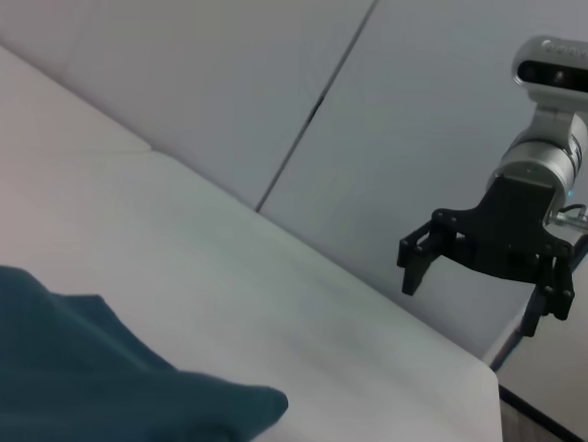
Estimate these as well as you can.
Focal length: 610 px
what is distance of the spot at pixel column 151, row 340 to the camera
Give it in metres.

about 0.453 metres

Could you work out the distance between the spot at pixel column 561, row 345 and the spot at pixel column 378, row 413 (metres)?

about 2.132 metres

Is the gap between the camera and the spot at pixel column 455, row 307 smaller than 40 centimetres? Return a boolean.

false

